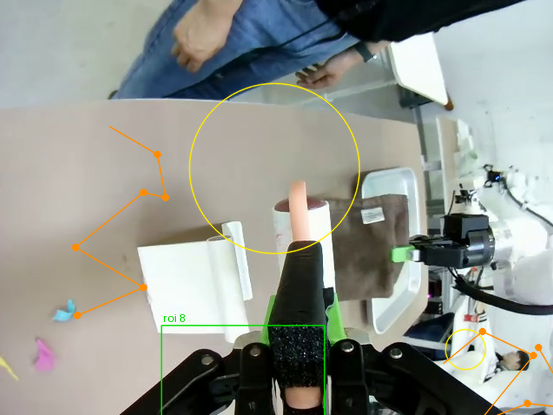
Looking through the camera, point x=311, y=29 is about 429 mm away.
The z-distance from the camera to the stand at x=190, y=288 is 311 mm.
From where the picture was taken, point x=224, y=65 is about 547 mm away.
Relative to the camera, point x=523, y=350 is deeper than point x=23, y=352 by 2300 mm.
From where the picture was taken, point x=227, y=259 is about 291 mm away.
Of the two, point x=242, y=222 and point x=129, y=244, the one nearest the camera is point x=129, y=244.
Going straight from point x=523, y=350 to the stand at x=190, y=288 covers 3940 mm.
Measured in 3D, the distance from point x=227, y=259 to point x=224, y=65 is 409 mm.
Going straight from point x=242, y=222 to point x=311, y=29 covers 310 mm.
